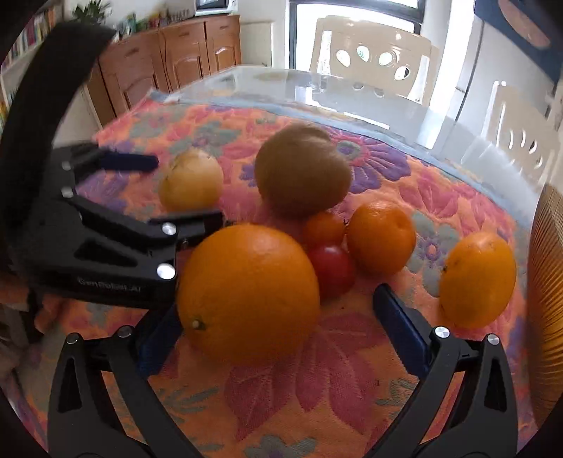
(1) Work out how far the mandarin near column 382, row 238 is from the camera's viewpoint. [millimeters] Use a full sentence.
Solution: The depth of the mandarin near column 382, row 238 is 101 millimeters.
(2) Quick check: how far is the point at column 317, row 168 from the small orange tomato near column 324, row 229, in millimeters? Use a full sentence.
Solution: The distance of the point at column 317, row 168 from the small orange tomato near column 324, row 229 is about 33 millimeters.
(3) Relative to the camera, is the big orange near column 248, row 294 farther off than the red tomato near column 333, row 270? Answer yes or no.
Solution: no
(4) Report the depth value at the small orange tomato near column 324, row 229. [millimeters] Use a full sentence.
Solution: The small orange tomato near column 324, row 229 sits 116 millimeters from the camera.
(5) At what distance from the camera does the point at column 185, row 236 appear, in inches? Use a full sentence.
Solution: Looking through the camera, the point at column 185, row 236 is about 4.0 inches away.
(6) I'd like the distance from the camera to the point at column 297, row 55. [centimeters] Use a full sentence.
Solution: The z-distance from the camera to the point at column 297, row 55 is 141.0 centimeters.
